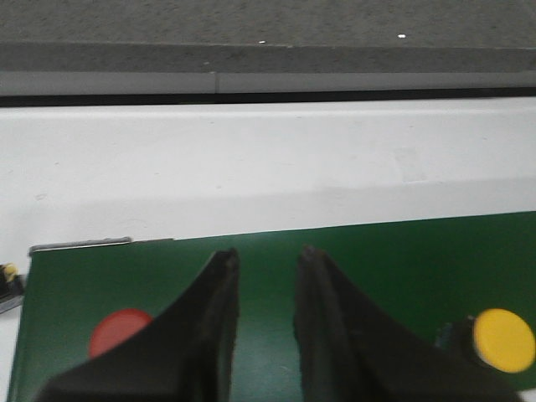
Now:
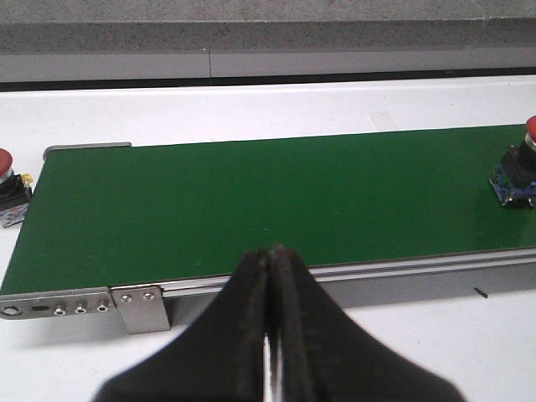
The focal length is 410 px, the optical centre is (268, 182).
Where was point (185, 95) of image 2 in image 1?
[188, 117]
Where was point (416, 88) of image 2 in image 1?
[449, 113]
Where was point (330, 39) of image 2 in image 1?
[361, 64]
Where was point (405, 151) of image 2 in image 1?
[445, 250]
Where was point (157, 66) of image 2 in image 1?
[154, 84]
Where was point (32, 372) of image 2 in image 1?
out of view
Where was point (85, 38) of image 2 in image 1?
[67, 59]
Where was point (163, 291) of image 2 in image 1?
out of view
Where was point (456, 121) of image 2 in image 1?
[490, 165]
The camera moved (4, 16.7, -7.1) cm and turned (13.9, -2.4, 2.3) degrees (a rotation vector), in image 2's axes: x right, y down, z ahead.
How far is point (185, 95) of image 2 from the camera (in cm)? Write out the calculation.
In image 1: (188, 117)
Lens distortion: small
Without the rotation = (188, 117) rotated by (-13.9, 2.4, -2.3) degrees = (206, 220)
Disparity in y = 220 − 95 = 125 px
Pixels from centre = 220 − 182 = 38 px
Depth = (focal length × move down − pixels from centre × move ahead) ÷ disparity = (410 × 16.7 − 38 × (-7.1)) ÷ 125 = (6847 − (-269.8)) ÷ 125 = 7116.8 ÷ 125 = 56.9 cm
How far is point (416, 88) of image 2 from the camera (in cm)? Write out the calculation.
In image 1: (449, 113)
Lens distortion: small
Without the rotation = (449, 113) rotated by (-13.9, 2.4, -2.3) degrees = (466, 205)
Disparity in y = 205 − 88 = 117 px
Pixels from centre = 205 − 182 = 23 px
Depth = (focal length × move down − pixels from centre × move ahead) ÷ disparity = (410 × 16.7 − 23 × (-7.1)) ÷ 117 = (6847 − (-163.3)) ÷ 117 = 7010.3 ÷ 117 = 59.9 cm
